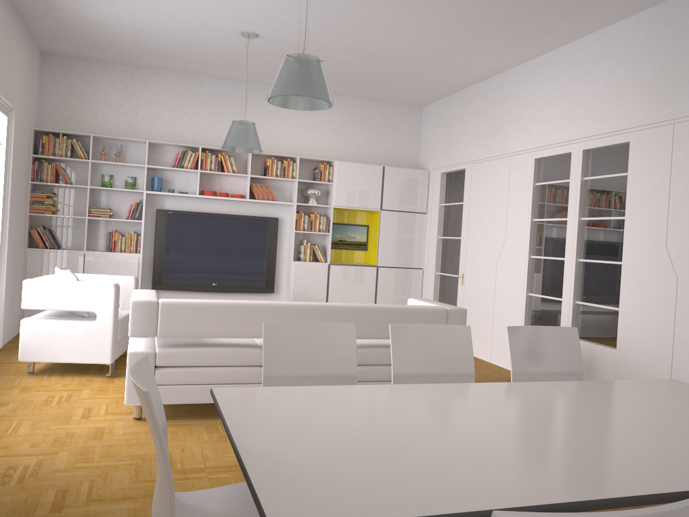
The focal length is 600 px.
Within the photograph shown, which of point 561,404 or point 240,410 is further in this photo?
point 561,404

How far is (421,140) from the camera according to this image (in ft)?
30.5

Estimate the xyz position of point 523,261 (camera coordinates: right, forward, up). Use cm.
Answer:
(199, 667, -3)

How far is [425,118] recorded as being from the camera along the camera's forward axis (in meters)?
9.21

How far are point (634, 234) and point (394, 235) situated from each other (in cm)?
406

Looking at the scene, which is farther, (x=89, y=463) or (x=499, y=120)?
(x=499, y=120)

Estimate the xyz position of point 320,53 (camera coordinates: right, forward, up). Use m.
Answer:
(-0.28, 6.92, 2.38)

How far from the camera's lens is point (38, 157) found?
7.40 m

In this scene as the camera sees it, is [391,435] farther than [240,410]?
No

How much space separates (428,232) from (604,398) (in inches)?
250

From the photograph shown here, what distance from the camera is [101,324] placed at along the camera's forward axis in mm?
5299

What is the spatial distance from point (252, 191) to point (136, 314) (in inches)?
170

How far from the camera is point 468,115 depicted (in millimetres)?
7954

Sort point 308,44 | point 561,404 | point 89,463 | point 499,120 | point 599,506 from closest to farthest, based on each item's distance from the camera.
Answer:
point 599,506, point 561,404, point 89,463, point 308,44, point 499,120

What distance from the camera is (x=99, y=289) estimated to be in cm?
529

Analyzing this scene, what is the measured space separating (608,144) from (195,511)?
4977mm

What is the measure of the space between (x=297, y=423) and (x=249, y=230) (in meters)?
6.54

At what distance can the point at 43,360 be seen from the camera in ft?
17.2

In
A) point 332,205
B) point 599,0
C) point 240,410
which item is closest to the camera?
point 240,410

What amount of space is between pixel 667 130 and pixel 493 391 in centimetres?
340

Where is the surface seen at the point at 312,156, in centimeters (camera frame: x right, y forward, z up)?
(-47, 878, 149)

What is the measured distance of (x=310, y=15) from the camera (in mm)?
5773

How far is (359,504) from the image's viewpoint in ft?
4.69
